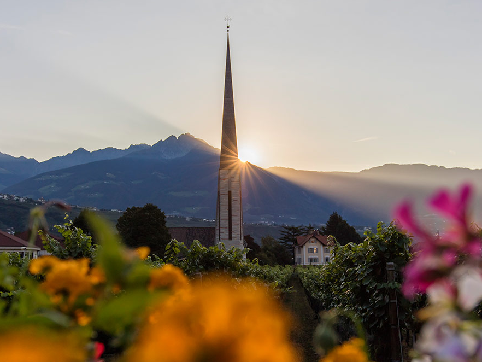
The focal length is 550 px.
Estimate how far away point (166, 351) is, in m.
0.181
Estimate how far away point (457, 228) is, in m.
0.213
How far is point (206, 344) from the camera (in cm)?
18.3
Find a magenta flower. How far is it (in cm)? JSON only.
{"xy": [441, 244], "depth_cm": 21.1}
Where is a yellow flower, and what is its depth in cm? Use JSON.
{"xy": [212, 348], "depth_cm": 18.3}
